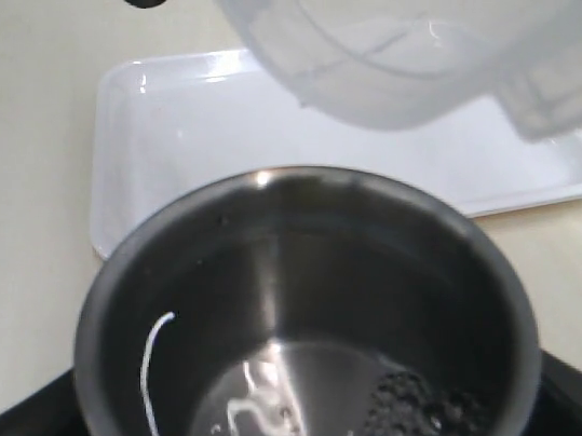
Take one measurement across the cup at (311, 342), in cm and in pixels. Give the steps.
True size ≈ 7.1 cm
Opposite edges: (76, 342), (538, 342)
Apparent size = 538 − 76 = 462 px
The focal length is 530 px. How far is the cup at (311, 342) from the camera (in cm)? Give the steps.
Depth = focal length × true size ÷ apparent size = 530 × 7.1 ÷ 462 = 8.1 cm
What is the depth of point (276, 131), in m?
0.32
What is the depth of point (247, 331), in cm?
12.2
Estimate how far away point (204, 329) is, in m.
0.12
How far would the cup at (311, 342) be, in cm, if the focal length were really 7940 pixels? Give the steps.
Depth = focal length × true size ÷ apparent size = 7940 × 7.1 ÷ 462 = 122.0 cm
